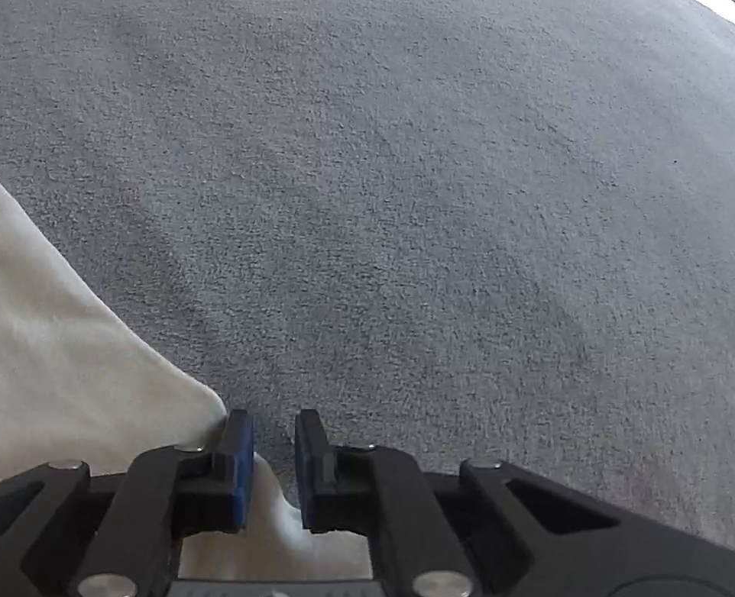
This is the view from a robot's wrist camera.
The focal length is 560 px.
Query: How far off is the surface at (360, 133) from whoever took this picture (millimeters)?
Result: Its depth is about 267 millimeters.
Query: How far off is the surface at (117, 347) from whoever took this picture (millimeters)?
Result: Its depth is about 147 millimeters.
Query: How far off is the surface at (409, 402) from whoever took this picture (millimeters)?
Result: Its depth is about 194 millimeters.
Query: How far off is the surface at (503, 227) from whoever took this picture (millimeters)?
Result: Its depth is about 258 millimeters.
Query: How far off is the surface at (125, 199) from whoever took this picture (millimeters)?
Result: Its depth is about 207 millimeters.
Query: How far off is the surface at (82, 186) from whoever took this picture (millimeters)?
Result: Its depth is about 204 millimeters.
